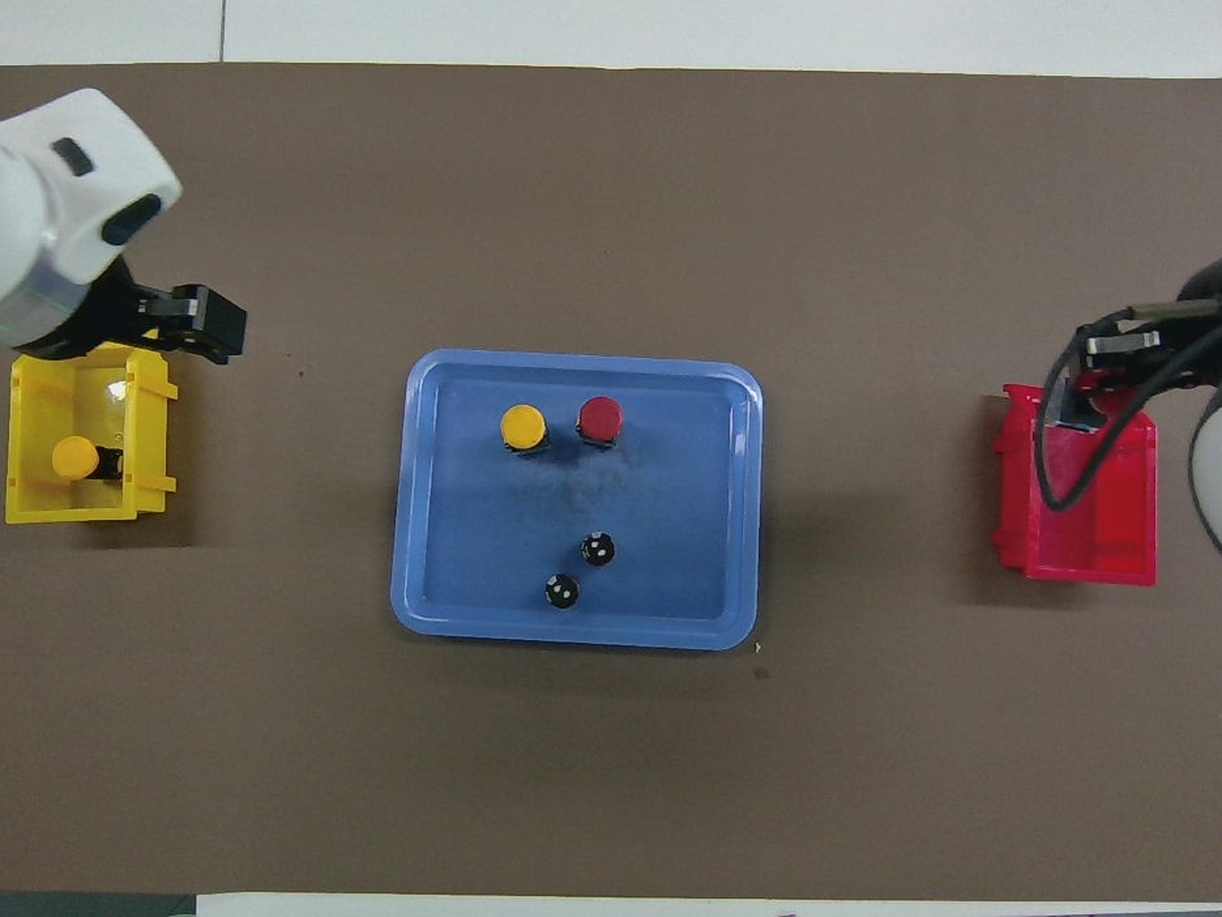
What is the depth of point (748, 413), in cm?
84.0
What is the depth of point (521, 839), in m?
0.81
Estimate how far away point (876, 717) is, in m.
0.83
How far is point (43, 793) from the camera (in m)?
0.81
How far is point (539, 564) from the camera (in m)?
0.85
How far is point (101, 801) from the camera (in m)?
0.81
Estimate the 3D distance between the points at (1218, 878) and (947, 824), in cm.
24.8
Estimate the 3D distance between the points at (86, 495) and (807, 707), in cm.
70.7
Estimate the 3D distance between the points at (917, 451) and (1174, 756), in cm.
36.2
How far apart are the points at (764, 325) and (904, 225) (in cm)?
17.2
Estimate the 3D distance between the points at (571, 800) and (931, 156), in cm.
71.2
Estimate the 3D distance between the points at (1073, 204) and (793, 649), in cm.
51.8
